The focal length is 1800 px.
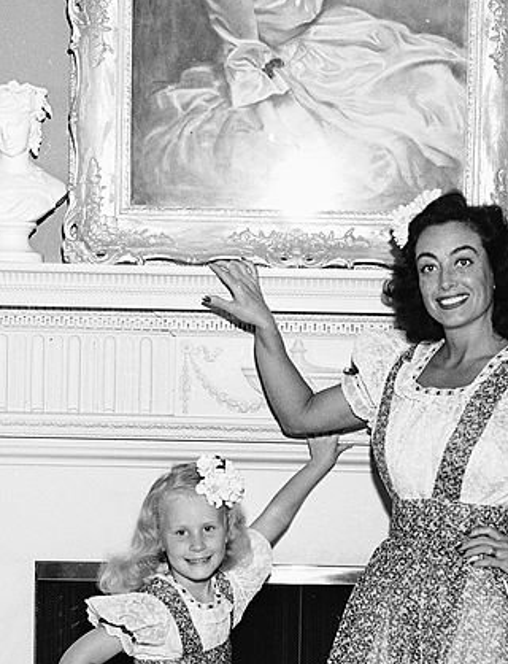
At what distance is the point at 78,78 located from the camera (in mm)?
3708

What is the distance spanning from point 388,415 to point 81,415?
707 mm

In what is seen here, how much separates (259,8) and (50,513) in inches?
43.8

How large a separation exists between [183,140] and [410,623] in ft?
3.73

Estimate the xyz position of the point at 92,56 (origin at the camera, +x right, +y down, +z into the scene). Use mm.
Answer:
(-324, -552, 3703)

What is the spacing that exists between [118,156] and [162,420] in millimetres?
541

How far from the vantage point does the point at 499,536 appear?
316 cm

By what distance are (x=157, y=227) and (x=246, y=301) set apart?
0.28 meters

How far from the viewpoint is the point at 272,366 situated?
137 inches

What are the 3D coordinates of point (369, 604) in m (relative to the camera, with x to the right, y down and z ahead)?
(0.21, 0.49, 3.21)

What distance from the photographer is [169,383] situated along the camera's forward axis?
3652mm

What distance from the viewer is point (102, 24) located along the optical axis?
370 cm

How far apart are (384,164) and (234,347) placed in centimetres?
48

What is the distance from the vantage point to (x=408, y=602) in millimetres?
3169

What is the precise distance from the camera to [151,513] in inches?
129

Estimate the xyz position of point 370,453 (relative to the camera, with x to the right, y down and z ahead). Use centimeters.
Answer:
(23, 24, 354)

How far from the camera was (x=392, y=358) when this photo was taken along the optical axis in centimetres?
338

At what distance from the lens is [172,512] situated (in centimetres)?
322
